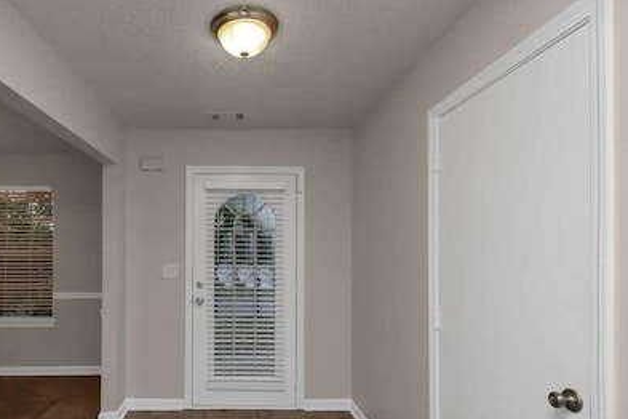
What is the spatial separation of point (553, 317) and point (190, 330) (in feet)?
9.30

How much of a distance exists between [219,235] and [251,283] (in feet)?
1.66

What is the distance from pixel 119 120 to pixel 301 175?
1.59 m

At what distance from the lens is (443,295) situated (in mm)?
2181

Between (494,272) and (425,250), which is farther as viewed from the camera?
(425,250)

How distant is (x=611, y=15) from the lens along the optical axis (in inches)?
52.1

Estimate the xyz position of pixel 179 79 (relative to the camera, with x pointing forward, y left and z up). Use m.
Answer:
(2.54, 0.83, 0.78)

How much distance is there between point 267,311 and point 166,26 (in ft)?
8.17

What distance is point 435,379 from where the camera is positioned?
2.21m

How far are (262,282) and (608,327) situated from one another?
2747 mm

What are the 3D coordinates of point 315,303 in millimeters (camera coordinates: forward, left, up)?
(3785, 14, -832)

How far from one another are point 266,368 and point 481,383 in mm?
2233

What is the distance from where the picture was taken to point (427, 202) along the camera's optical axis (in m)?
2.34

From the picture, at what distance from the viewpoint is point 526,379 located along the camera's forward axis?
158 centimetres

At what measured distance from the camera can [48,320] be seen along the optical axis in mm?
4245

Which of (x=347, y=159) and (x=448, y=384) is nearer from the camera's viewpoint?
(x=448, y=384)

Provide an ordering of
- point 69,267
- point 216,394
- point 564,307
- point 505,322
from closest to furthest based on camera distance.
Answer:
point 564,307
point 505,322
point 216,394
point 69,267

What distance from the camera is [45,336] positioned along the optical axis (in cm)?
424

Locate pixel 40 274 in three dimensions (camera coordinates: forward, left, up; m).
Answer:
(4.31, 3.07, -0.72)

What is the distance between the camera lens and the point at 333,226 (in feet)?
12.7

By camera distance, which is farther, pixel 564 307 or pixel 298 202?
pixel 298 202

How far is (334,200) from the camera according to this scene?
388cm

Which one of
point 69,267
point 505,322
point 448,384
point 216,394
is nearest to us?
point 505,322
